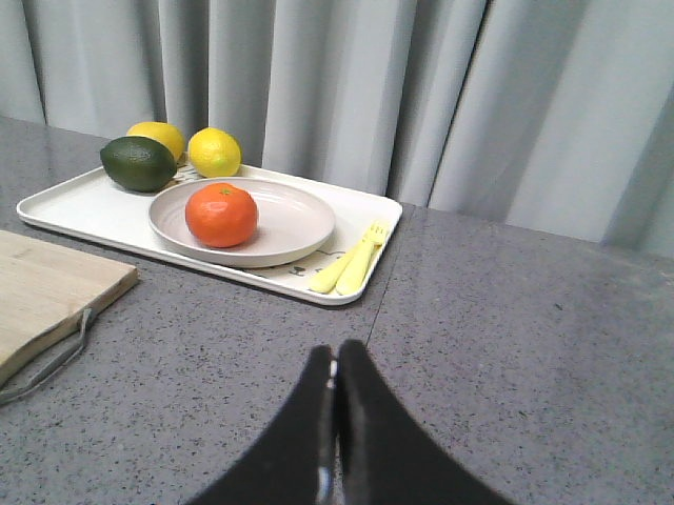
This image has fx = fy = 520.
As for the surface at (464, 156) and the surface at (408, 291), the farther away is the surface at (464, 156).
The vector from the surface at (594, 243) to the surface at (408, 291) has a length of thirty-one centimetres.
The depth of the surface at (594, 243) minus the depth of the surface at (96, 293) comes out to twenty-four centimetres.
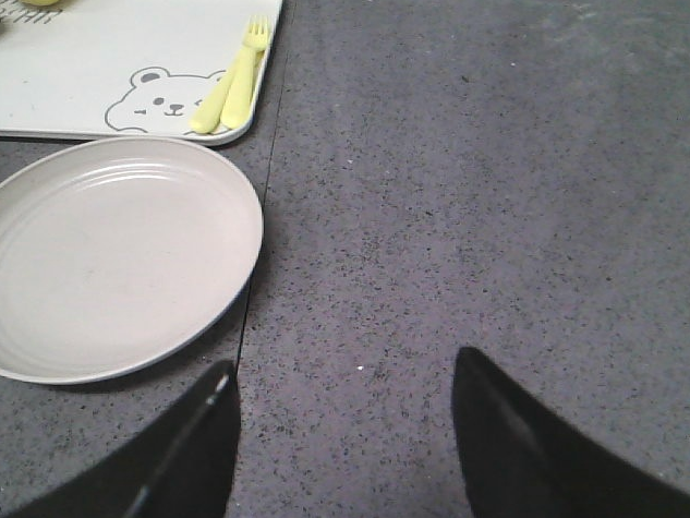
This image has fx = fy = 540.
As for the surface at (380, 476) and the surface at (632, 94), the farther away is the surface at (632, 94).
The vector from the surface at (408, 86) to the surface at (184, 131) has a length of twenty centimetres.
